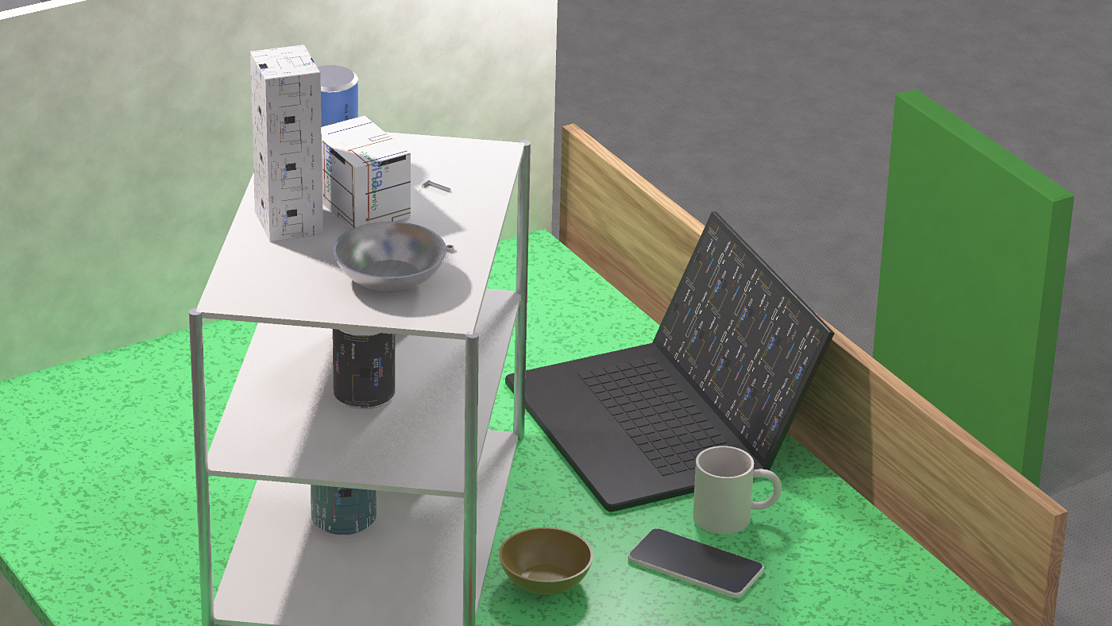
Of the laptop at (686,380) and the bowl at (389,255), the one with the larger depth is the laptop.
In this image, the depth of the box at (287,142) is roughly 12.1 ft.
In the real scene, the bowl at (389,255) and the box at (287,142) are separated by 0.6 ft, point to point.
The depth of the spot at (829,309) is 20.8 ft.
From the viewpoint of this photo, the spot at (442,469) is 12.3 ft away.
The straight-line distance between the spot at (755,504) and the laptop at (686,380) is 1.0 ft.
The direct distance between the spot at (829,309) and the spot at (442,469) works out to 8.8 ft.
